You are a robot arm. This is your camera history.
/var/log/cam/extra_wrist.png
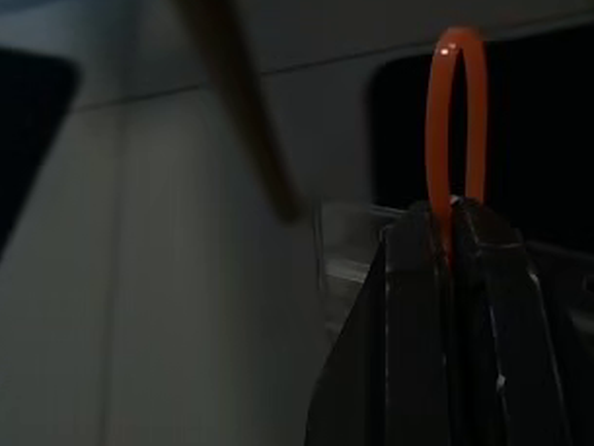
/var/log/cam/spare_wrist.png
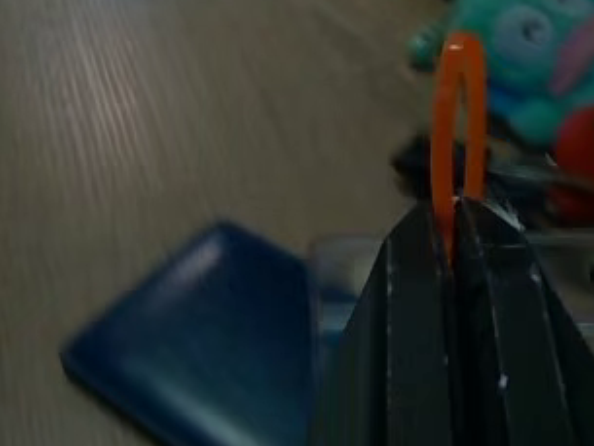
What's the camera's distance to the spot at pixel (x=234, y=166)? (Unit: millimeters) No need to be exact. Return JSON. {"result_mm": 268}
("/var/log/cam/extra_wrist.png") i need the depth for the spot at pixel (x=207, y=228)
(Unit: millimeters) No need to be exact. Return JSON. {"result_mm": 878}
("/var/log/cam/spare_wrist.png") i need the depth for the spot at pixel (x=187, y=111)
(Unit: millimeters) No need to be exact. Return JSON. {"result_mm": 292}
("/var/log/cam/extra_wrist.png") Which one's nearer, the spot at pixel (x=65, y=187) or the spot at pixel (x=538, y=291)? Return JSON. {"result": "spot at pixel (x=538, y=291)"}
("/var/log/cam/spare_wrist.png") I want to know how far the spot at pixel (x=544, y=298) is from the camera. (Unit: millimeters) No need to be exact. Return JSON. {"result_mm": 78}
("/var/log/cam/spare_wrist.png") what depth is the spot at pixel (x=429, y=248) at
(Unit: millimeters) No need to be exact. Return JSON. {"result_mm": 91}
